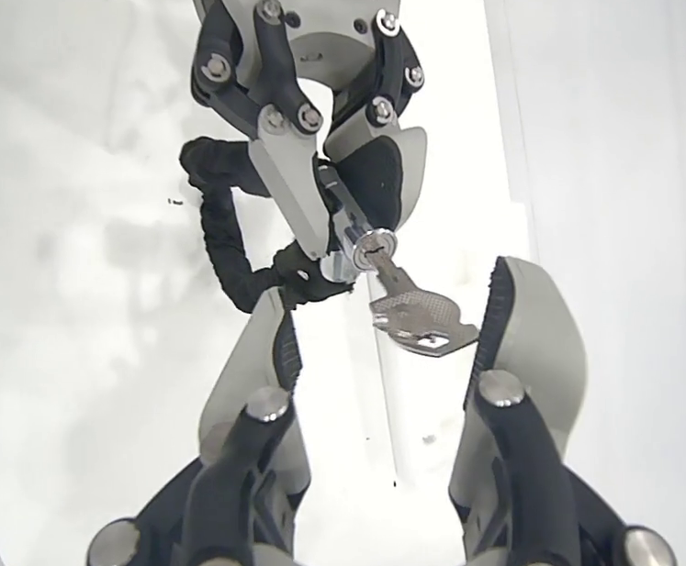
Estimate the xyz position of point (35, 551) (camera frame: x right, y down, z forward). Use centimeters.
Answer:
(-26.5, 23.1, 38.7)

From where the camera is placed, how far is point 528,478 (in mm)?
69

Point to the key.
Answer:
[419, 311]

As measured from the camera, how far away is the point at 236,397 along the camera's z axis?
3.78 inches

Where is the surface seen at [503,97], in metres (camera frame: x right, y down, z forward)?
(0.488, -0.577, 1.315)

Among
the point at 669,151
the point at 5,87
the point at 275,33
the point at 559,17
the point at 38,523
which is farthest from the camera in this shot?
the point at 669,151

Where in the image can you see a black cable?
[220,230]

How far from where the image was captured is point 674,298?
5.660 feet

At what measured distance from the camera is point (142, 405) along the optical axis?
0.412 metres

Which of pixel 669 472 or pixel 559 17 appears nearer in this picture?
pixel 559 17

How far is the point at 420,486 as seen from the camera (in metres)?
0.487

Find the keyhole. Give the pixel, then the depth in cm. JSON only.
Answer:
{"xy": [372, 248], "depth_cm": 16.3}

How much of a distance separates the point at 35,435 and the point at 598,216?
1.674 meters

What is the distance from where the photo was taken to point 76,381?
1.284 feet

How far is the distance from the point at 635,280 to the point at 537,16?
1.047 meters

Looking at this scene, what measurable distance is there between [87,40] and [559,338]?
43.3cm

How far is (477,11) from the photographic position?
505mm

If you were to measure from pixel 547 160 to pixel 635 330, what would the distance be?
81.9 cm

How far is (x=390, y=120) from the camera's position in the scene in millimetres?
169

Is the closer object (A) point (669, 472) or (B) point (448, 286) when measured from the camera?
(B) point (448, 286)
